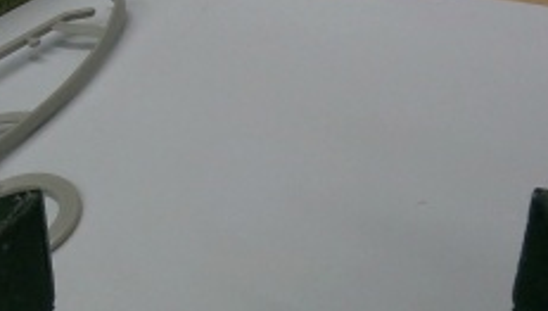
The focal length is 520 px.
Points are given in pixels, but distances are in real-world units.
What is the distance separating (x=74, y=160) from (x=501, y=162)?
236 millimetres

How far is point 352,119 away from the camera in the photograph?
0.309 meters

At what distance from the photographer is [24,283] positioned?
7.7 cm

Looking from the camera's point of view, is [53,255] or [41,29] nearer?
[53,255]

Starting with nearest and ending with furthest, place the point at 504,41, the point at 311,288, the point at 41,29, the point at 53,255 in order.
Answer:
the point at 311,288 → the point at 53,255 → the point at 504,41 → the point at 41,29

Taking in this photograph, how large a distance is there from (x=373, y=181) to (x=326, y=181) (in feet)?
0.079

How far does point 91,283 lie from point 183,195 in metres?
0.066

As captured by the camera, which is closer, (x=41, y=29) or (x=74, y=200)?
(x=74, y=200)

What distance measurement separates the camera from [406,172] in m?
0.273

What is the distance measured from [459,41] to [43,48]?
31.4 centimetres

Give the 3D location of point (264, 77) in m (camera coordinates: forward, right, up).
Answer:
(0.349, -0.007, 0.052)

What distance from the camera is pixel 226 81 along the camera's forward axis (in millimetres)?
350

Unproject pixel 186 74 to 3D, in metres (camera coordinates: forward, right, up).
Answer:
(0.359, -0.062, 0.056)

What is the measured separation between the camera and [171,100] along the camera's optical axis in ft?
1.107

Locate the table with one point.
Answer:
[300, 129]

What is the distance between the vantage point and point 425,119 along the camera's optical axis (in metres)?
0.303

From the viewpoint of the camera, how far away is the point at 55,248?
249mm

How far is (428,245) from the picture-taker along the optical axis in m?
0.236
